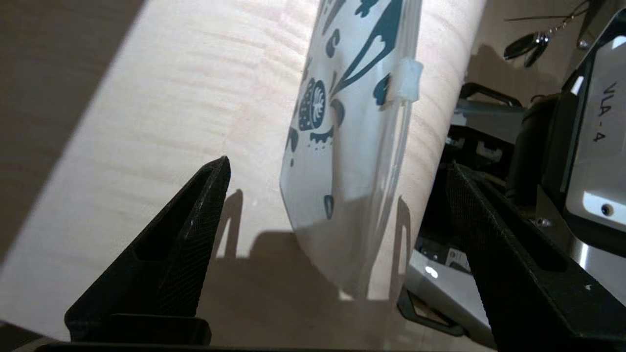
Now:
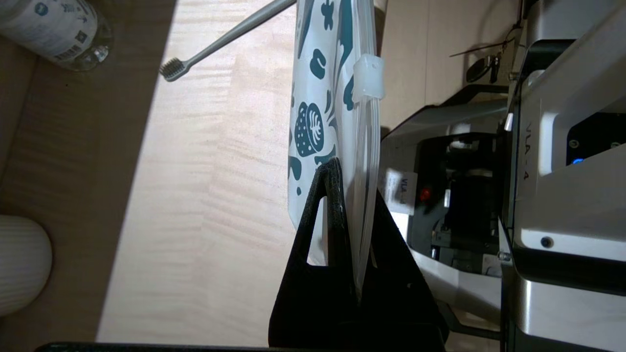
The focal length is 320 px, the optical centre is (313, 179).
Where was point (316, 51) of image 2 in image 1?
moved
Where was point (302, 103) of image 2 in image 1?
moved
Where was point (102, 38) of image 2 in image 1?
out of view
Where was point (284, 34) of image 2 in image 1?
out of view
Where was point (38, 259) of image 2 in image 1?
out of view
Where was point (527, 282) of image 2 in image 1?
[585, 247]
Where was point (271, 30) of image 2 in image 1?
out of view
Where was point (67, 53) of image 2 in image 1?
out of view
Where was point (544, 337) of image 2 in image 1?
hidden
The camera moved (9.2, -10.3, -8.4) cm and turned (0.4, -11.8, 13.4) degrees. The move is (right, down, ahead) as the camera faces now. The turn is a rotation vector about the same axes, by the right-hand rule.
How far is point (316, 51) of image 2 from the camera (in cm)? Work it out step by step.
In image 1: it moved, so can't triangulate
Depth ~ 13.0 cm
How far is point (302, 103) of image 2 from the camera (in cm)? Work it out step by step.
In image 1: it moved, so can't triangulate
Depth ~ 14.2 cm
